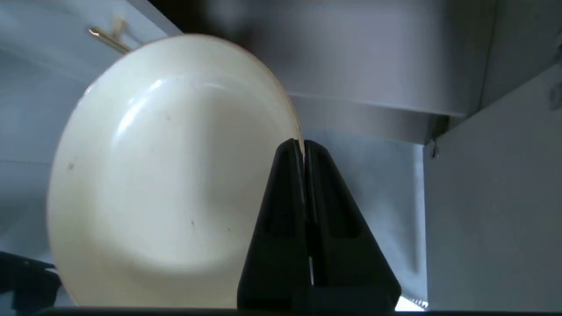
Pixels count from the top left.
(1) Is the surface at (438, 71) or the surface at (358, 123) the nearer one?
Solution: The surface at (438, 71)
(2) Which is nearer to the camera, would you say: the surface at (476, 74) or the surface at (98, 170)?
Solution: The surface at (98, 170)
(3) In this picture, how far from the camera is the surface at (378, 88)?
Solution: 48.3 cm
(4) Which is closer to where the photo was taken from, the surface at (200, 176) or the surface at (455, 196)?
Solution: The surface at (200, 176)
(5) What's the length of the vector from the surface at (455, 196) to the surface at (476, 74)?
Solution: 19.4 cm
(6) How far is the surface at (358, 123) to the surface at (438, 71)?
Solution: 28.9 cm
